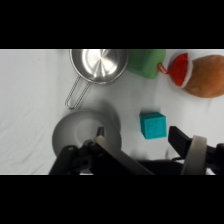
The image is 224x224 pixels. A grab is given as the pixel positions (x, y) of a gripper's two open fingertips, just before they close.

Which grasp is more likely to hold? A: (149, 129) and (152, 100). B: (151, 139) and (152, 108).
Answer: B

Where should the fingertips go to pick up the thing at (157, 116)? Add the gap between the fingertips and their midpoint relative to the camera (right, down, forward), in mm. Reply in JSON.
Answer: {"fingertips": [[141, 112], [142, 138]], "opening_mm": 80, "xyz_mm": [85, 35, 344]}

